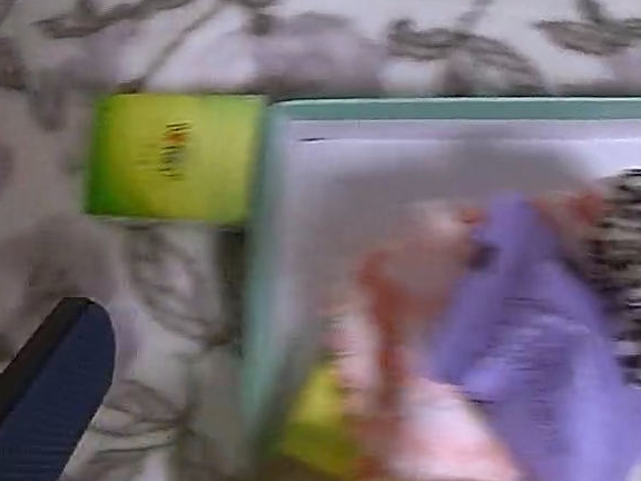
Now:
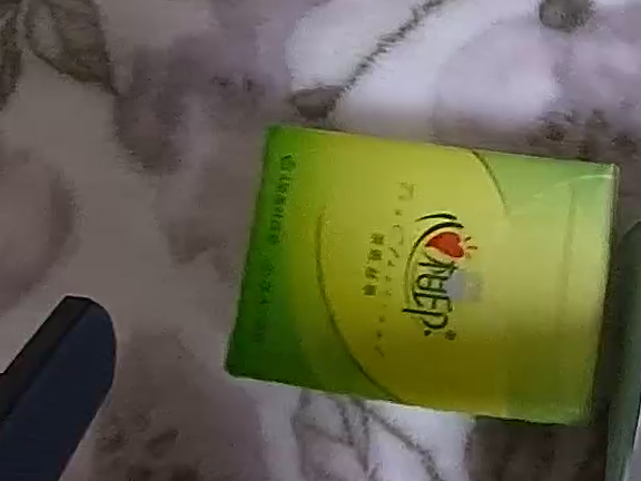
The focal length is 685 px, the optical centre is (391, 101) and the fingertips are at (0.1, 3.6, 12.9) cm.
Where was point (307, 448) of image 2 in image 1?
[132, 266]
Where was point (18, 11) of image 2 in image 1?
out of view
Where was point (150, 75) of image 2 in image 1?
[49, 82]
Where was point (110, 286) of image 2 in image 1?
[34, 195]
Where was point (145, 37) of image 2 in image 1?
[45, 62]
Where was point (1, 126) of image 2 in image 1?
out of view
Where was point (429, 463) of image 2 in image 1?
[194, 268]
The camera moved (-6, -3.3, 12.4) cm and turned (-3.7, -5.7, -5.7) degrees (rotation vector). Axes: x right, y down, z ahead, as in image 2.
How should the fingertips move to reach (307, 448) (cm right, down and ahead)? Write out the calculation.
In image 1: (132, 266)
Lens distortion: noticeable, but triangulation still works here
With the camera's turn undone = (132, 266) rotated by (3.7, 5.7, 5.7) degrees = (198, 193)
Shift in y = 193 - 448 = -255 px
Pixels from centre = 193 - 101 = 92 px
Depth = (focal length × move down - pixels from centre × move ahead) / shift = (685 × (-3.3) - 92 × 12.4) / (-255) = (-2260.5 - 1140.8) / (-255) = -3401.3 / (-255) = 13.3 cm
Right of the camera ≈ -1.8 cm
Down from the camera ≈ 7.4 cm
Offset = (right, down, depth) - fingertips = (-1.8, 7.4, 13.3) - (0.1, 3.6, 12.9) = (-1.9, 3.8, 0.4) cm
Is that point where the fingertips would close? no
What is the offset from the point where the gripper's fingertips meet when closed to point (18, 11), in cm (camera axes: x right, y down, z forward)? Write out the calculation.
In image 1: out of view, so can't triangulate
Depth by eye ≈ 16.5 cm
Right of the camera ≈ -10.1 cm
Down from the camera ≈ -2.4 cm
Offset = (right, down, depth) - fingertips = (-10.1, -2.4, 16.5) - (0.1, 3.6, 12.9) = (-10.2, -6.0, 3.6) cm
Is that point where the fingertips would close? no
